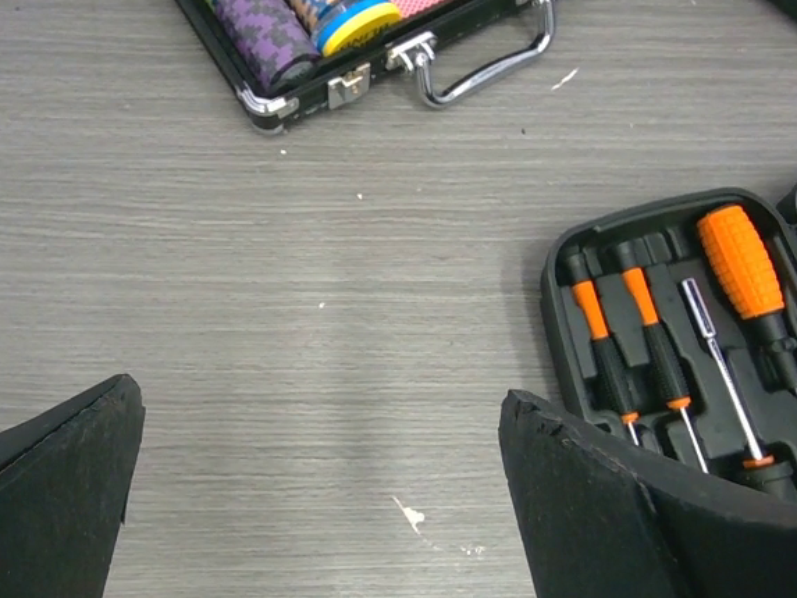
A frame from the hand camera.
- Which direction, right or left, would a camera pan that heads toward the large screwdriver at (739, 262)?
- right
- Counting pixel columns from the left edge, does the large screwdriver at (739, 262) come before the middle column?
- no
